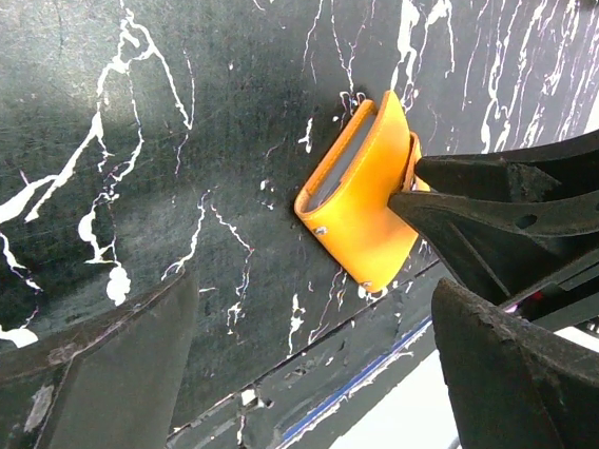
Along the camera's viewing axis, pixel column 560, row 280 is 0.185 m out.
The estimated depth of pixel column 506, row 286 from the camera is 0.216 m.
Along the camera's viewing axis, pixel column 220, row 339 is 0.215 m out.
Checking pixel column 96, row 438 against pixel column 223, row 34, the one with less depth is pixel column 96, row 438.
